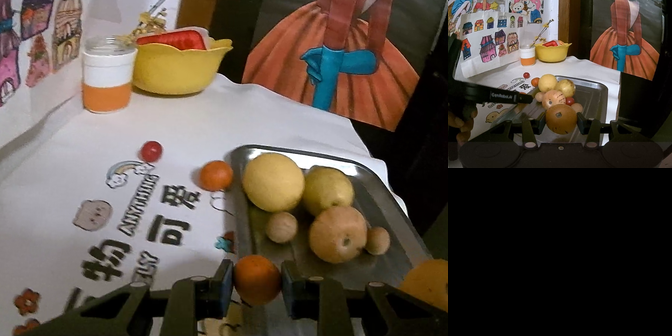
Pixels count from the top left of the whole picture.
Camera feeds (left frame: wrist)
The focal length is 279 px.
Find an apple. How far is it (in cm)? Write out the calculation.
Location: (338, 234)
Edges: (338, 205), (338, 263)
Size in pixels = 263 - 205 = 58 px
Actual size ≈ 4.8 cm
Distance from the camera = focal length · actual size / size in pixels = 279 · 4.8 / 58 = 23.1 cm
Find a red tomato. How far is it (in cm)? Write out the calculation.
Location: (151, 150)
Edges: (146, 162), (156, 141)
Size in pixels = √((156 - 146)² + (162 - 141)²) = 23 px
Actual size ≈ 2.4 cm
Distance from the camera = focal length · actual size / size in pixels = 279 · 2.4 / 23 = 29.1 cm
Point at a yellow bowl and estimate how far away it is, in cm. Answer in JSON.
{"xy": [180, 68], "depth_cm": 38.7}
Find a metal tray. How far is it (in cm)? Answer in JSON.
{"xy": [377, 203], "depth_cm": 32.7}
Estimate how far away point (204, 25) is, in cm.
51.1
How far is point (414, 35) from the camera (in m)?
0.69
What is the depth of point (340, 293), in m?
0.09
